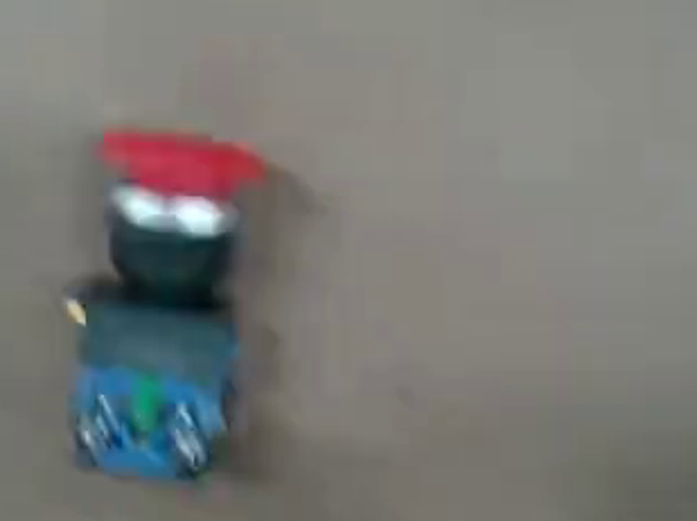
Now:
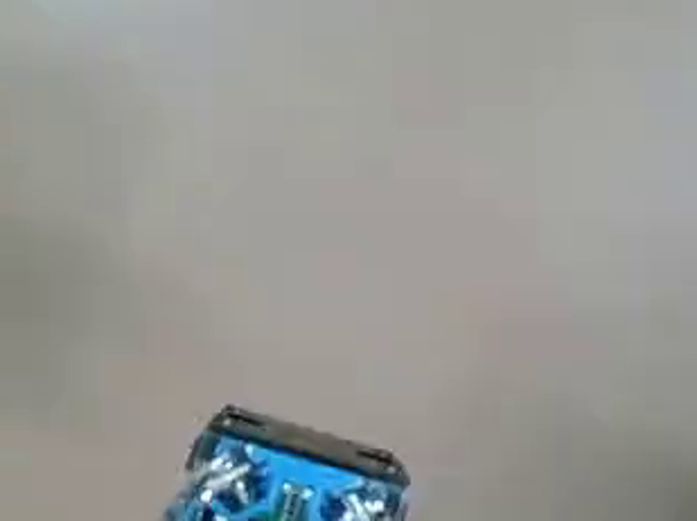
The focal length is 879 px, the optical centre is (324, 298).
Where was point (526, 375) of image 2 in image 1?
out of view
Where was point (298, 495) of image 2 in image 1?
moved
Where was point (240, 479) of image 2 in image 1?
moved
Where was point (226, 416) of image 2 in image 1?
moved
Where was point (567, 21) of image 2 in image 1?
out of view
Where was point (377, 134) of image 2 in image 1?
out of view
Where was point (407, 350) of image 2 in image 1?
out of view
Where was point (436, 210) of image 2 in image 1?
out of view
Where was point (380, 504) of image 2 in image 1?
moved
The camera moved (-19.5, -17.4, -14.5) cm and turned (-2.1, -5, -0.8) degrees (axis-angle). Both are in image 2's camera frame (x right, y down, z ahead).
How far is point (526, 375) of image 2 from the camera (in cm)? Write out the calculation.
Match in image 1: out of view, so can't triangulate
Depth ≈ 34.9 cm
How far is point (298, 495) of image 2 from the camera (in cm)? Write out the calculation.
Match in image 1: it moved, so can't triangulate
Depth ≈ 12.9 cm
